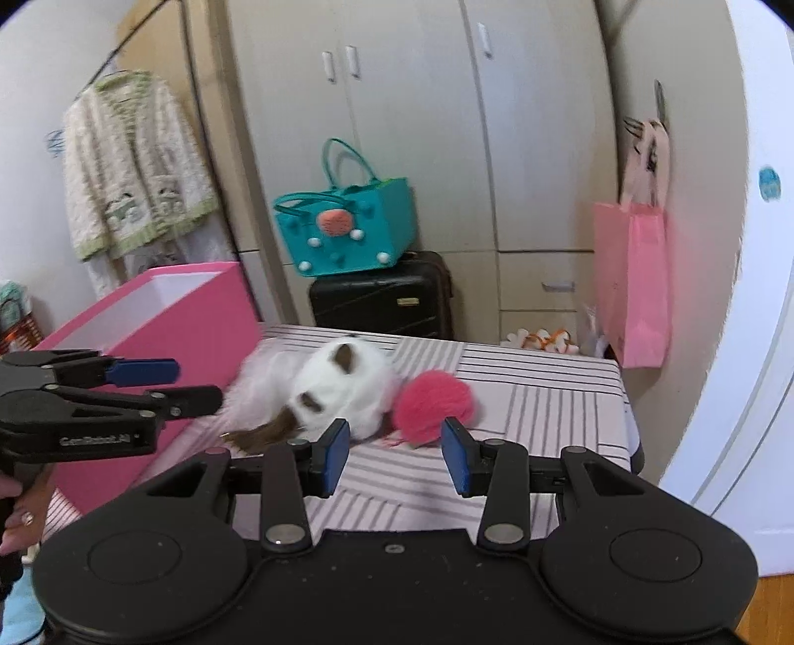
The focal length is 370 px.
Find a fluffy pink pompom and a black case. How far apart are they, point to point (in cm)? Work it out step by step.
Fluffy pink pompom: at (434, 397), depth ~ 25.9 cm
Black case: at (403, 298), depth ~ 90.7 cm
Offset in the image plane ~ 15.1 cm
Depth offset = 90.7 - 25.9 = 64.8 cm
Distance = sqrt(offset in the image plane**2 + depth offset**2) = sqrt(15.1**2 + 64.8**2) = 66.5 cm
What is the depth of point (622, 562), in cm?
4.2
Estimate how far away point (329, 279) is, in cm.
95.9
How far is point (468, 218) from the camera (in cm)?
96.9
